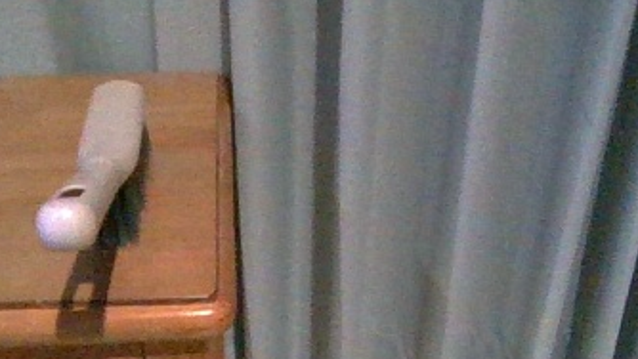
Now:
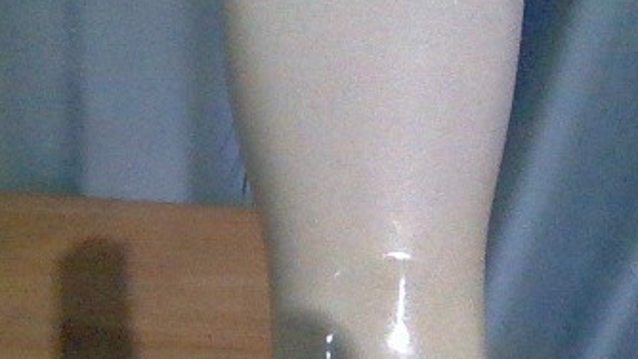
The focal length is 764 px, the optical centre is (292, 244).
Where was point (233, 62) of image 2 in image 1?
moved
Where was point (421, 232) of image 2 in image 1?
moved
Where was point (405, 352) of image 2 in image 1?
moved
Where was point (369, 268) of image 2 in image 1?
moved
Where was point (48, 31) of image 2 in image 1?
out of view
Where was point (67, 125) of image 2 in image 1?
out of view
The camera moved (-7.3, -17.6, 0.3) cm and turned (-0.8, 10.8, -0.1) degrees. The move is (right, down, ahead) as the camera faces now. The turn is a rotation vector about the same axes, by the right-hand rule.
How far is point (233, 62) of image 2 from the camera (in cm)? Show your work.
Match in image 1: it moved, so can't triangulate
Estimated depth ≈ 8.9 cm
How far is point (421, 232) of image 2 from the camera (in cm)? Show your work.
Match in image 1: it moved, so can't triangulate
Estimated depth ≈ 7.7 cm
